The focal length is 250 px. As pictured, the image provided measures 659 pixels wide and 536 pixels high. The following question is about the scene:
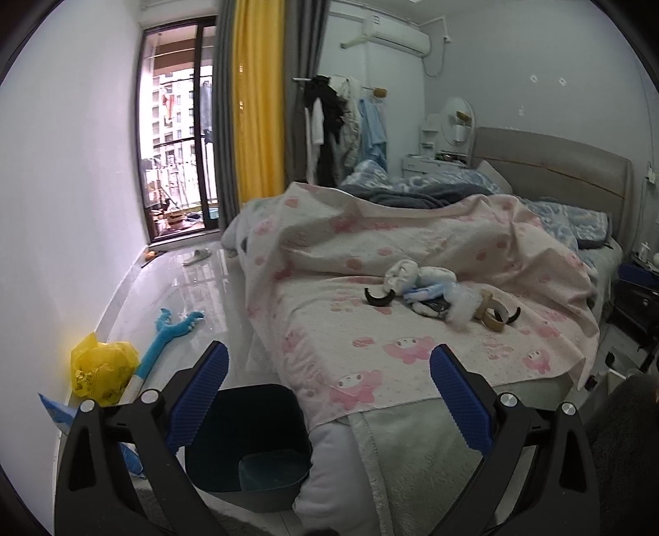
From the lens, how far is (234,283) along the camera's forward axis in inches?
54.91

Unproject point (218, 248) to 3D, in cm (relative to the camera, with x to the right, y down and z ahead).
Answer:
(-88.7, -20.2, 191.3)

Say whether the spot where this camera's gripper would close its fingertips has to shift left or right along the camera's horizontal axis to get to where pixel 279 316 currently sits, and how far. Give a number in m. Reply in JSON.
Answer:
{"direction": "left", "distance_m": 0.091}

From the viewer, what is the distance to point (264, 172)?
6.385 ft

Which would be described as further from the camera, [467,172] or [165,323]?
[467,172]

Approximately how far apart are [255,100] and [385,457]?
2205 millimetres

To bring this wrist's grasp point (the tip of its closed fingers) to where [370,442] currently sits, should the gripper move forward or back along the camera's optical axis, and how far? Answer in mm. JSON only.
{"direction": "forward", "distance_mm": 87}

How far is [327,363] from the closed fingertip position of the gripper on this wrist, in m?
0.203

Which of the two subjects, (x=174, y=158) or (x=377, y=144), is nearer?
(x=377, y=144)

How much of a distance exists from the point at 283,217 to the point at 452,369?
452 mm

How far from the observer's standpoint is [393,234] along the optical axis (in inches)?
19.79

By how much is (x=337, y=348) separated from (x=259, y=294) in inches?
10.26

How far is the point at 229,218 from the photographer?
1.930m

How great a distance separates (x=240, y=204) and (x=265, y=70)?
118.8 centimetres

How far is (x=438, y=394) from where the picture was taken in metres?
0.244

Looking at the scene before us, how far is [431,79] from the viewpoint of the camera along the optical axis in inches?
81.47

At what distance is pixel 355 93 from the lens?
1.818 metres

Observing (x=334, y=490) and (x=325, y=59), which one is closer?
(x=334, y=490)

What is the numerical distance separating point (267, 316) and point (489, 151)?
2224 mm

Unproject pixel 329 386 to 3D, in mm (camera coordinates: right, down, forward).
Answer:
(1, 140, 293)

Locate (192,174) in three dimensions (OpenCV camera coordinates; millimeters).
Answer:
(-1657, -1211, 2612)

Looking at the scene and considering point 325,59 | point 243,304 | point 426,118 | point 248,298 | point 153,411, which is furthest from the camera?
point 426,118

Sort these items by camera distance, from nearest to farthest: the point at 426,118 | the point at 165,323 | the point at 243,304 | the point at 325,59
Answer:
the point at 165,323
the point at 243,304
the point at 325,59
the point at 426,118

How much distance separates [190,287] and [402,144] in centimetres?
246.9

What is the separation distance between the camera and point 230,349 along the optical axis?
92.6 centimetres

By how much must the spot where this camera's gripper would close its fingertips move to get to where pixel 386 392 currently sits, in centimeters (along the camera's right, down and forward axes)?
(6.6, 9.9, 12.8)

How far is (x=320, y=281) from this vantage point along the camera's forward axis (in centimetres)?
47.8
